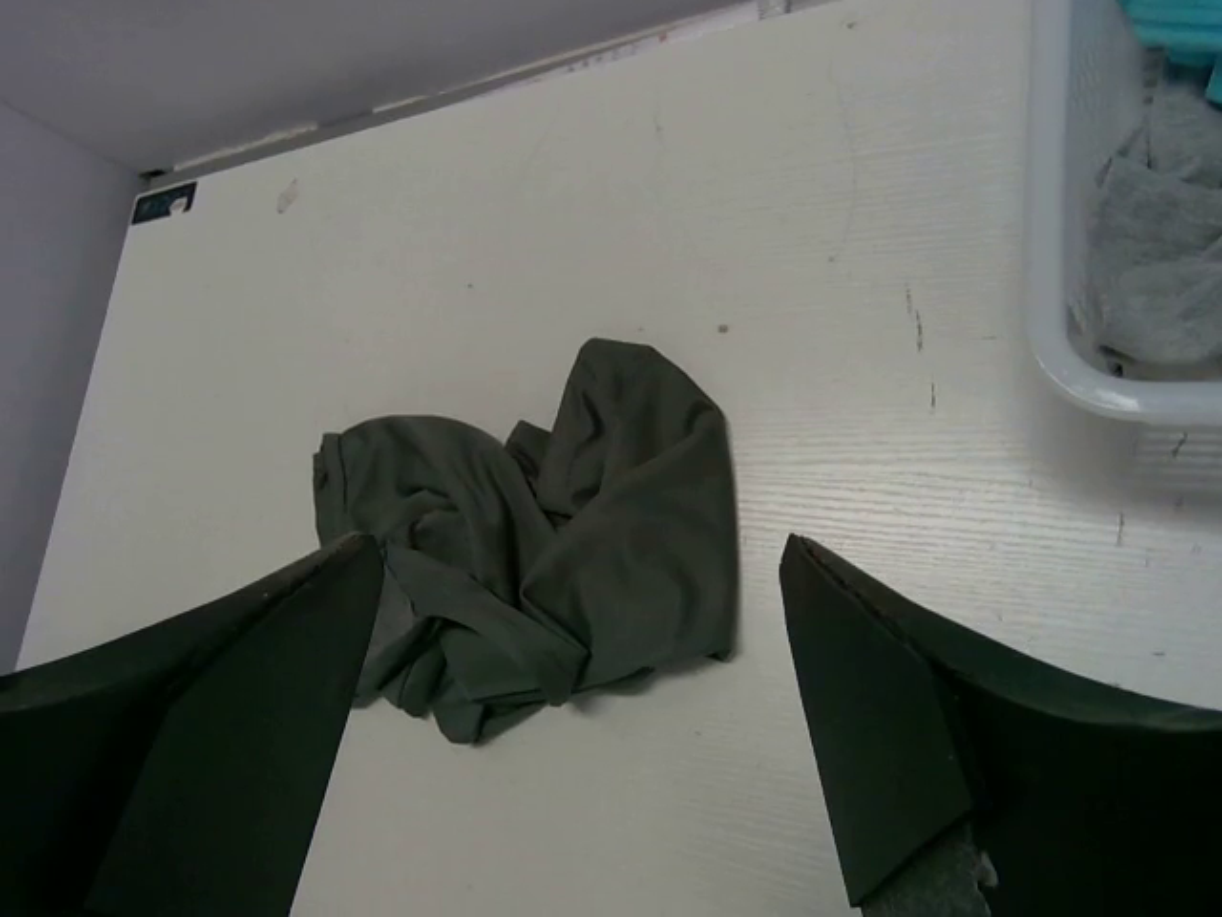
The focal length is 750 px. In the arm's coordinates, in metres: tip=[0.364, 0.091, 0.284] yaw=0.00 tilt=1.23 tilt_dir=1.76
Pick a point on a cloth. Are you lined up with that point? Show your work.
Cloth: pixel (562, 562)
Going straight down, the gripper lands at: (850, 639)
Offset right in the image ~ -0.148 m
Offset up in the image ~ 0.045 m
Image right, in the arm's axes = (cos(yaw), sin(yaw)) = (cos(0.00), sin(0.00)) = (1.000, 0.000)
Image up, in the arm's axes = (-sin(yaw), cos(yaw)) = (0.000, 1.000)
Move = offset right * image right + offset up * image up = -0.148 * (1.000, 0.000) + 0.045 * (0.000, 1.000) = (-0.148, 0.045) m
Target = tip + move = (0.364, 0.091) + (-0.148, 0.045) = (0.216, 0.136) m
Length of the move = sqrt((-0.148)**2 + 0.045**2) = 0.155 m
Lined up (within 0.02 m)? 0.155 >= 0.02, so no
